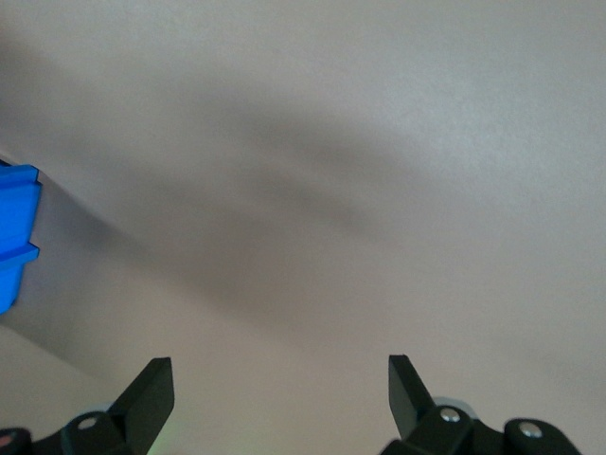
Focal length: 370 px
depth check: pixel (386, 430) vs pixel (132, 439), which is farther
Pixel (386, 430).
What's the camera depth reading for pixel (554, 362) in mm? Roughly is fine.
411 mm.
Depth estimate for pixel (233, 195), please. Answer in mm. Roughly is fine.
445 mm.
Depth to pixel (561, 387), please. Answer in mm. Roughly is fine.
417 mm.
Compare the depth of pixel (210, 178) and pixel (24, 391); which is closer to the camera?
Pixel (210, 178).
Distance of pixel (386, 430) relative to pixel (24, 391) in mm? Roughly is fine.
615 mm.
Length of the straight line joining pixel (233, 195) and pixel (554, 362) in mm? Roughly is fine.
418 mm.
